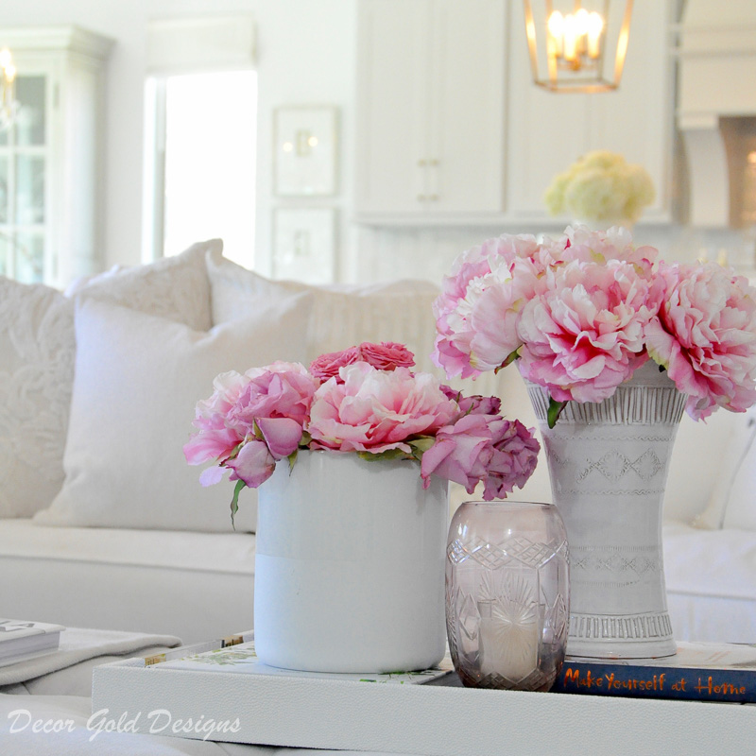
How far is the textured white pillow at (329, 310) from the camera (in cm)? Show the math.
Edges: (211, 298), (435, 329)
Actual size ≈ 37.7 cm
Size in pixels = √((435 - 211)² + (329 - 298)²) = 226 px
Focal length ≈ 2250 px
Distance from the camera = focal length · actual size / size in pixels = 2250 · 37.7 / 226 = 375.3 cm
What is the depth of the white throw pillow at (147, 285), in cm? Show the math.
Edges: (74, 290), (211, 310)
Actual size ≈ 22.8 cm
Size in pixels = √((211 - 74)² + (310 - 290)²) = 138 px
Distance from the camera = focal length · actual size / size in pixels = 2250 · 22.8 / 138 = 371.7 cm
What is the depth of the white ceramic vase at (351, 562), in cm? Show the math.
Edges: (351, 454), (351, 673)
Actual size ≈ 18.9 cm
Size in pixels = 673 - 454 = 219 px
Distance from the camera = focal length · actual size / size in pixels = 2250 · 18.9 / 219 = 194.2 cm
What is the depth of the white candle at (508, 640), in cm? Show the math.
Edges: (507, 599), (507, 680)
Actual size ≈ 6.7 cm
Size in pixels = 680 - 599 = 81 px
Distance from the camera = focal length · actual size / size in pixels = 2250 · 6.7 / 81 = 186.1 cm
